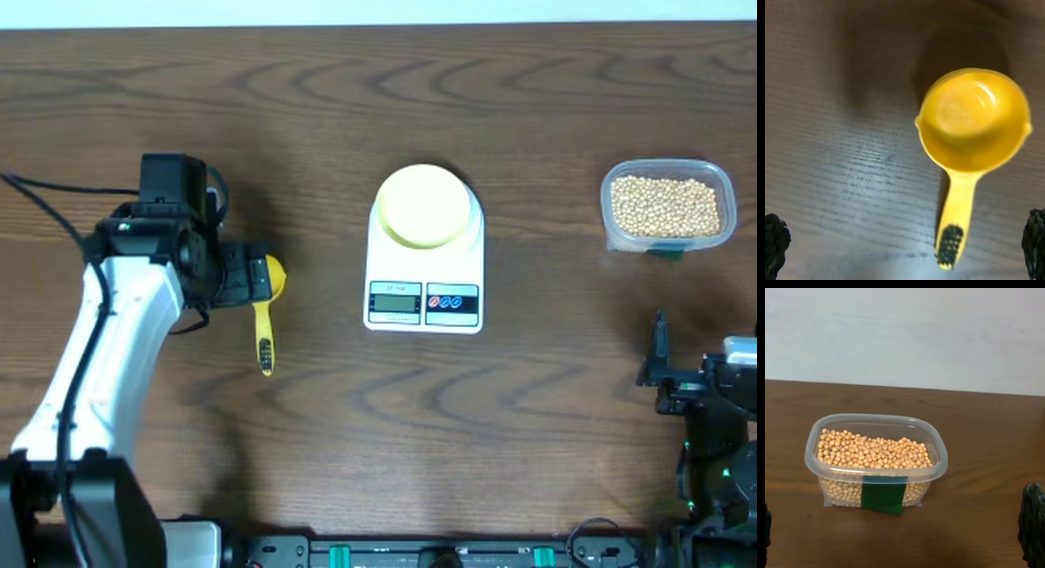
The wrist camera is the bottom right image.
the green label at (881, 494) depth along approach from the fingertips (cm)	14.8
